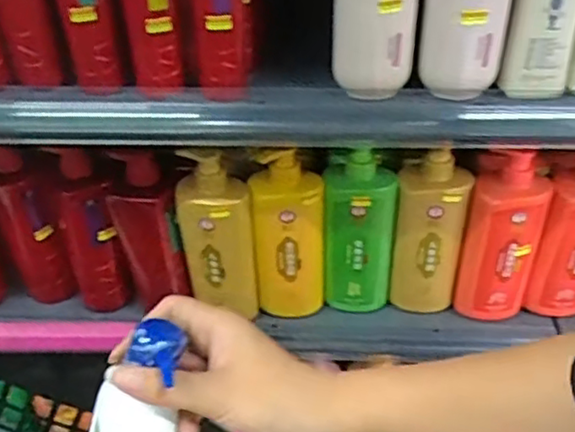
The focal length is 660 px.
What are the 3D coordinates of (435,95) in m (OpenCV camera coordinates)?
(0.142, -0.115, 0.632)

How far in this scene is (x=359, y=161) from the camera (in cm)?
75.6

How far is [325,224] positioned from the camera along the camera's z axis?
2.530 ft

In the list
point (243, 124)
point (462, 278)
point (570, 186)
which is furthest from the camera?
point (462, 278)

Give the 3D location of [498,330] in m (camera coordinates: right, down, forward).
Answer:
(0.269, 0.146, 0.835)

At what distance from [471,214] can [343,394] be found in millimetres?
428

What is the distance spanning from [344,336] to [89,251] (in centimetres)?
34.3

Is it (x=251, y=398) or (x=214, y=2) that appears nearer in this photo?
(x=251, y=398)

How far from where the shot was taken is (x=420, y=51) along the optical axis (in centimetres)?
61.3

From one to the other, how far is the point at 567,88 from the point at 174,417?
47.5 centimetres

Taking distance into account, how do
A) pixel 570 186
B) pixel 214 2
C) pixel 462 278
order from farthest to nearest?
pixel 462 278
pixel 570 186
pixel 214 2

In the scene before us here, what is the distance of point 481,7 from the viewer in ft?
1.886

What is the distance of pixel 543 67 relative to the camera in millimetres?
614

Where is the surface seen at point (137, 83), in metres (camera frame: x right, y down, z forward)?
(-0.145, -0.127, 0.637)

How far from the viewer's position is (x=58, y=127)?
66.3cm

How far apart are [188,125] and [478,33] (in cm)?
28.5

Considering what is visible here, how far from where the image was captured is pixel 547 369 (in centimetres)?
39.7

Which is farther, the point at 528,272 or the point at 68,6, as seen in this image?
the point at 528,272

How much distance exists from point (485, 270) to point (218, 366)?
1.631 ft

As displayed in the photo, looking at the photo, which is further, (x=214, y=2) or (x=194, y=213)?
(x=194, y=213)

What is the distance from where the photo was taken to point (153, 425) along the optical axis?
0.392m

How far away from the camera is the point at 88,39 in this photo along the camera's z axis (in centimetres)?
62.1

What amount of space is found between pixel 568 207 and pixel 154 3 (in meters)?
0.496
